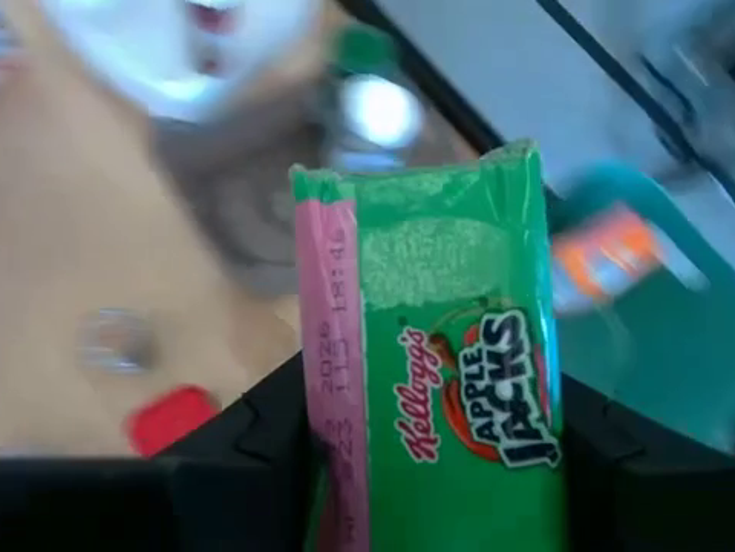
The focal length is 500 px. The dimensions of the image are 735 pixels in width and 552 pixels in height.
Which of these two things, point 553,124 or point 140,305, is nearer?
point 140,305

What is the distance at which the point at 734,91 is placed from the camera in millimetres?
1360

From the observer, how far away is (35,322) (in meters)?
0.36

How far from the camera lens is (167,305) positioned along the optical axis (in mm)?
383

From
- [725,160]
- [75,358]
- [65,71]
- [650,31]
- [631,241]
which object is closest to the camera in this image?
[631,241]

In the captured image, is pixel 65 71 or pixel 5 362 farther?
pixel 65 71

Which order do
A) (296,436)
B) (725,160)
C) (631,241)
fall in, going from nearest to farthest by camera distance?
1. (296,436)
2. (631,241)
3. (725,160)

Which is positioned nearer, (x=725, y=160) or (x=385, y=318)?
(x=385, y=318)

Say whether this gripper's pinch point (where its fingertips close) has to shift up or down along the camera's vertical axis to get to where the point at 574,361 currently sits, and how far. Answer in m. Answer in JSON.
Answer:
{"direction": "down", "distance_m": 0.039}

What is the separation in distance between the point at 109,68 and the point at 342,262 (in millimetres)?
424

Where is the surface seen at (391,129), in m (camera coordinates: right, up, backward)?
(0.016, 0.099, -0.335)

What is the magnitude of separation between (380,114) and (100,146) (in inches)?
9.36

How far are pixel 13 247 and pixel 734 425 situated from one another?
0.52 metres

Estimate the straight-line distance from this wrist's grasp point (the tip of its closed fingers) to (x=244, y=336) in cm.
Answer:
30.0

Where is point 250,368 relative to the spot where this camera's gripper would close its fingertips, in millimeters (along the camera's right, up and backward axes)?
(-101, -54, -274)

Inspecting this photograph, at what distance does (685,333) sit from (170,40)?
475mm

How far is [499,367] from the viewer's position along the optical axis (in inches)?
2.66

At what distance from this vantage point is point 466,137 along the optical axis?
0.47 m

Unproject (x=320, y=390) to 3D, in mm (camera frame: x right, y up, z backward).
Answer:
(-7, -16, -72)

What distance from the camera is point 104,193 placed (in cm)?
39.5

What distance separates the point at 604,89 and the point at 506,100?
14.42 inches

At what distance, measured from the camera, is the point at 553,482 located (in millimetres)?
66

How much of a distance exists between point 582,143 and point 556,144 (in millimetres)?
94

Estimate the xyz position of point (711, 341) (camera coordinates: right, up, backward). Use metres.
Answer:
(0.238, -0.045, -0.343)

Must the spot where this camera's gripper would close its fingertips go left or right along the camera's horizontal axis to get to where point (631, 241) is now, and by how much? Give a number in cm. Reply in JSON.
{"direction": "right", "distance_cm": 16.7}

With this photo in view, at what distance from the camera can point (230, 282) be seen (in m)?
0.40

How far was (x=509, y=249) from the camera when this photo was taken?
70 millimetres
